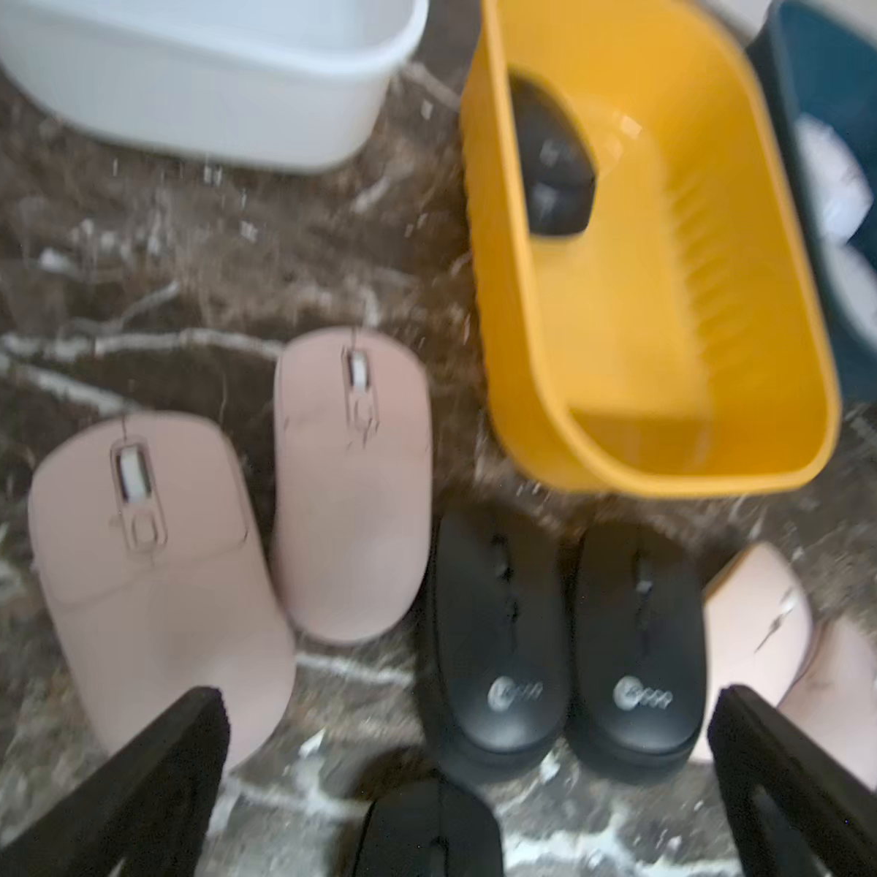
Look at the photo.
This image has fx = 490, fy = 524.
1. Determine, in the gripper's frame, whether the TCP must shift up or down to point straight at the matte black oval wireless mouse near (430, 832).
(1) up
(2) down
2
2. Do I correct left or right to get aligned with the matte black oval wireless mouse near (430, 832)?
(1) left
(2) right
1
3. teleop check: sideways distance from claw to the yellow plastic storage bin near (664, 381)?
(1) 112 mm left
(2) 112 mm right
2
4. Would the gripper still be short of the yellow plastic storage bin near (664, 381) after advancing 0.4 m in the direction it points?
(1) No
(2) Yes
1
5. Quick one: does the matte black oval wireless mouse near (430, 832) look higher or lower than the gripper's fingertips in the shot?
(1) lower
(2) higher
1
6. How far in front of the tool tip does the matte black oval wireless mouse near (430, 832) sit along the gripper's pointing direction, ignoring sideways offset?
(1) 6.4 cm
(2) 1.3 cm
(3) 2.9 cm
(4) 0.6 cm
3
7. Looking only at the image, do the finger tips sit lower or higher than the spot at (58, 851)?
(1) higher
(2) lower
1
